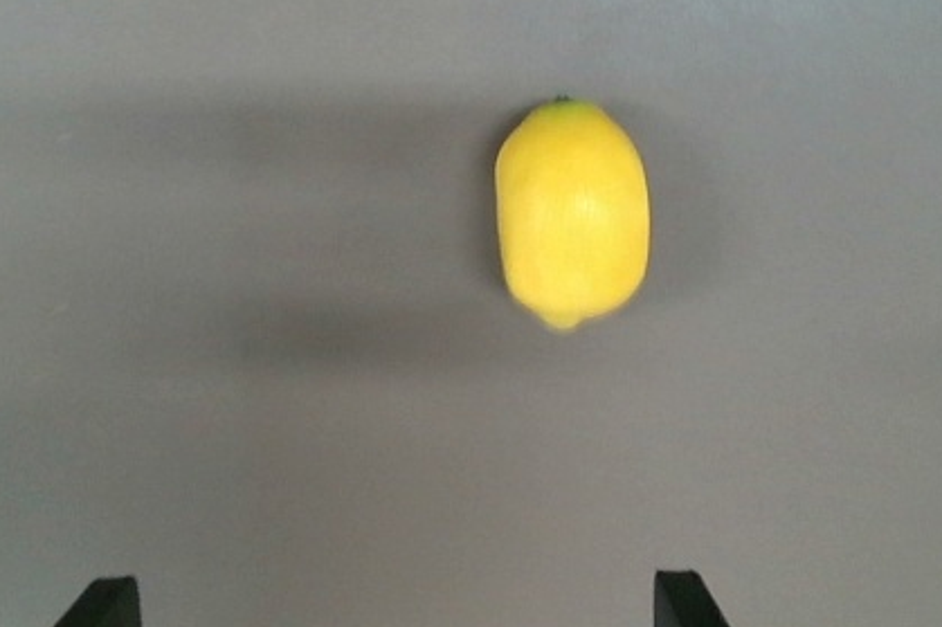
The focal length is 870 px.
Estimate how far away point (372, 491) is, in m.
0.421
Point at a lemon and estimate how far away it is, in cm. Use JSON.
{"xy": [572, 189], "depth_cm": 31.4}
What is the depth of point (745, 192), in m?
0.365
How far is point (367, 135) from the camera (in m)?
0.375
